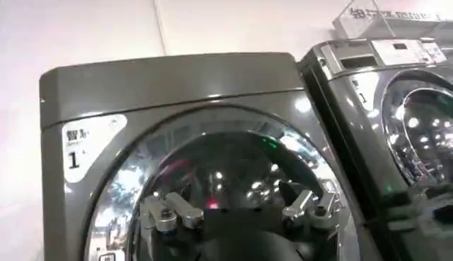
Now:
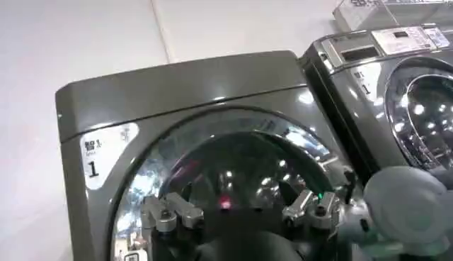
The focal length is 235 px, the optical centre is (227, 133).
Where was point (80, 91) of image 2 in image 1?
[68, 76]
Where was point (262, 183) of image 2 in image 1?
[253, 186]
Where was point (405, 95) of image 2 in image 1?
[401, 107]
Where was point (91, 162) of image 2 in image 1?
[72, 153]
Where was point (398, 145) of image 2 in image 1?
[393, 156]
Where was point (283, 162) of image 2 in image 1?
[275, 166]
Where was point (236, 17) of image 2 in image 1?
[237, 18]
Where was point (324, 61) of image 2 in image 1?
[323, 66]
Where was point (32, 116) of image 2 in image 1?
[18, 102]
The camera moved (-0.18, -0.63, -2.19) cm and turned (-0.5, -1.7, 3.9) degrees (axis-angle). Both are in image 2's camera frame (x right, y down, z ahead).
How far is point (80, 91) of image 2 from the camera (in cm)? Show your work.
In image 1: (68, 76)
Lens distortion: small
With the camera's turn undone = (68, 76) rotated by (0.5, 1.7, -3.9) degrees = (74, 85)
Parallax in x = 74 − 80 = -6 px, too small to triangulate
Depth ≈ 52.3 cm
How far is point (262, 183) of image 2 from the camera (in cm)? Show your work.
In image 1: (253, 186)
Lens distortion: small
With the camera's turn undone = (253, 186) rotated by (0.5, 1.7, -3.9) degrees = (264, 182)
Parallax in x = 264 − 262 = 2 px, too small to triangulate
Depth ≈ 56.4 cm
